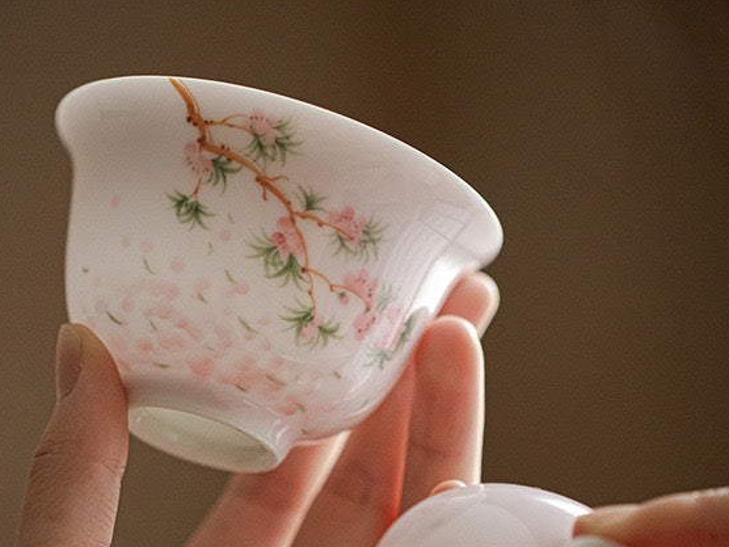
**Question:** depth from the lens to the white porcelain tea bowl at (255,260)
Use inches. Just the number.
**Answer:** 13.0

